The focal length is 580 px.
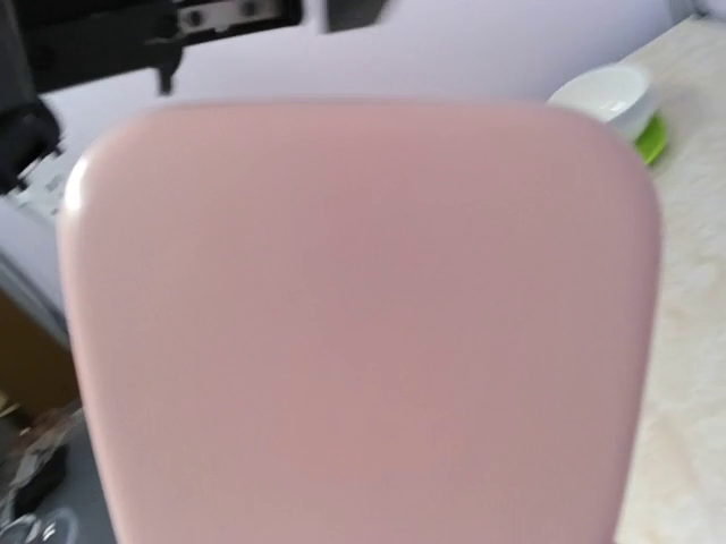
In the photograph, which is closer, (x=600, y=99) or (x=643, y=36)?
(x=600, y=99)

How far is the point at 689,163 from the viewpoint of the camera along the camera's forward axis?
20.49 inches

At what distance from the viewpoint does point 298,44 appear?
69.6 cm

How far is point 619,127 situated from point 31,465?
3.101 ft

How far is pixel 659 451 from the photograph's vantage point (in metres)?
0.35

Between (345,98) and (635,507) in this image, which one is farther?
(345,98)

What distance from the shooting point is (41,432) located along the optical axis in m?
0.87

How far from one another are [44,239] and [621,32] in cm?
87.5

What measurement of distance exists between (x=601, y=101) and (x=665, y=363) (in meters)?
0.34

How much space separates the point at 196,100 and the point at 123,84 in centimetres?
9.4

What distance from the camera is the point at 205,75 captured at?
69.1 cm

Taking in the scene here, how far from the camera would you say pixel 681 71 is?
24.95 inches

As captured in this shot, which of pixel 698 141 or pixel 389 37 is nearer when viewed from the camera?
pixel 698 141

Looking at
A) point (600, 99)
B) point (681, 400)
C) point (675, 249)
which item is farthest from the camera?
point (600, 99)

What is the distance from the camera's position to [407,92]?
0.75 metres

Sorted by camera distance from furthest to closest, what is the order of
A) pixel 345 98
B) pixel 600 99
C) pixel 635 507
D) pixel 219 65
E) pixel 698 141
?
pixel 345 98 > pixel 219 65 > pixel 600 99 > pixel 698 141 > pixel 635 507

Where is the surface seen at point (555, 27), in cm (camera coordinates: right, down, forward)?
(27.6, -34.1, 74.7)

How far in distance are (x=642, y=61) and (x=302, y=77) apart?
1.487ft

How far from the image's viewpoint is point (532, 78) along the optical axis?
0.78 metres

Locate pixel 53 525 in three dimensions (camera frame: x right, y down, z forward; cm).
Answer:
(-39.5, 32.9, 66.5)

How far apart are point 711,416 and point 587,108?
0.39 meters

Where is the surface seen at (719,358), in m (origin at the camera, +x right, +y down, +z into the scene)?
(0.257, 0.061, 0.368)

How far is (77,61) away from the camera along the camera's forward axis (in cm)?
16.3
